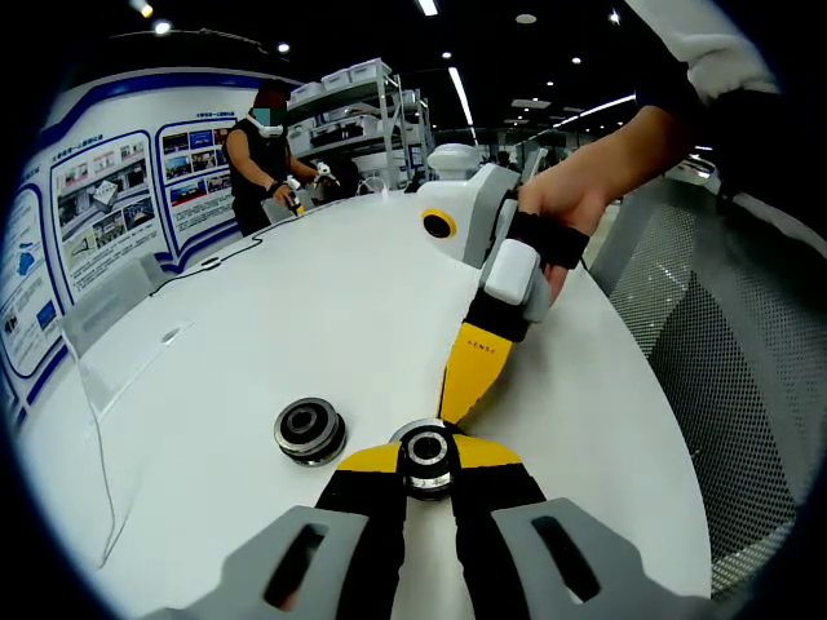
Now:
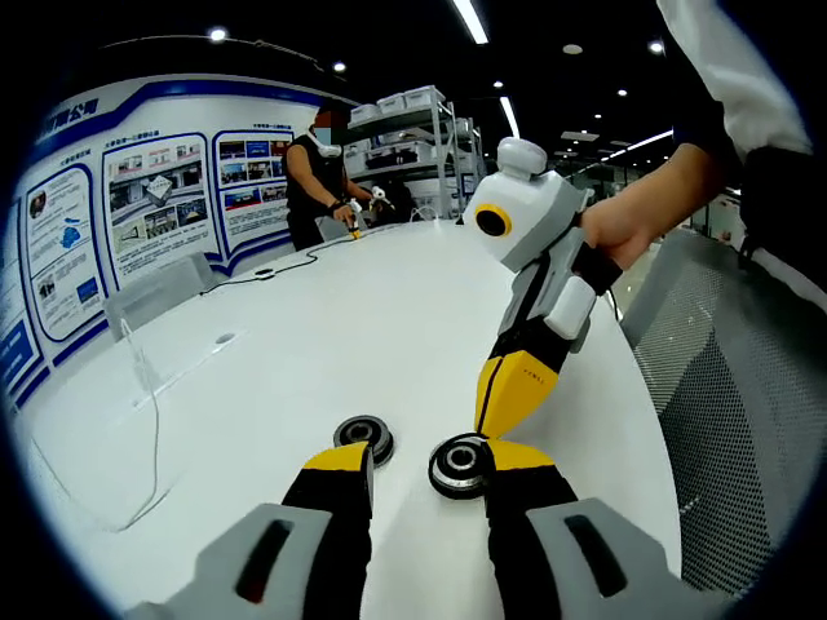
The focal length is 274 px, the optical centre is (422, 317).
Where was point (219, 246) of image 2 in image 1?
[167, 244]
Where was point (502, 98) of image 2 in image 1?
[450, 69]
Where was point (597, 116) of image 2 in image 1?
[549, 84]
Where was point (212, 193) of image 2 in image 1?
[158, 190]
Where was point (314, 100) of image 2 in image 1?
[257, 83]
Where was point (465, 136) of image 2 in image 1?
[412, 108]
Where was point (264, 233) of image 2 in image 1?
[212, 224]
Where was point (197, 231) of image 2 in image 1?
[145, 233]
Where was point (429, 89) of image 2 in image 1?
[375, 62]
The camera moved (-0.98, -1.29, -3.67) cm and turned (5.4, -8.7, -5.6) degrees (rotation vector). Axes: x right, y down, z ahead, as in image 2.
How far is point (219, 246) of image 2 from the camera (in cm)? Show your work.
Match in image 1: (167, 244)
Lens distortion: too large to triangulate
Estimated depth ≈ 166.7 cm
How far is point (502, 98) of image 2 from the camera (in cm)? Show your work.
Match in image 1: (450, 69)
Lens distortion: too large to triangulate
Estimated depth ≈ 327.5 cm
